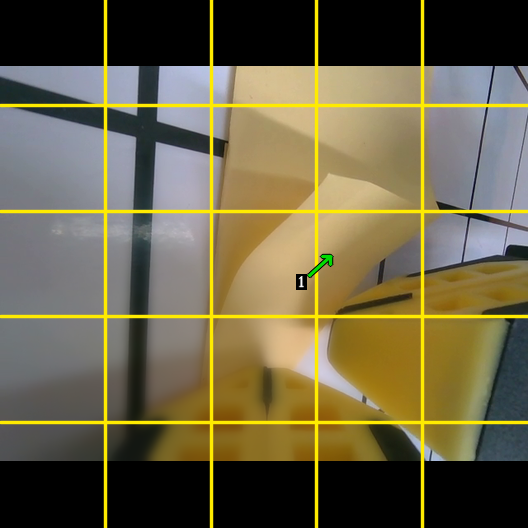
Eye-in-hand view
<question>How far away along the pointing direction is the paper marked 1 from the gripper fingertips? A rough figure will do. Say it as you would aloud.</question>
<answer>Three centimetres</answer>
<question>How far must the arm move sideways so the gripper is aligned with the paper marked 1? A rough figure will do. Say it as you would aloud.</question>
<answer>Right by two centimetres</answer>
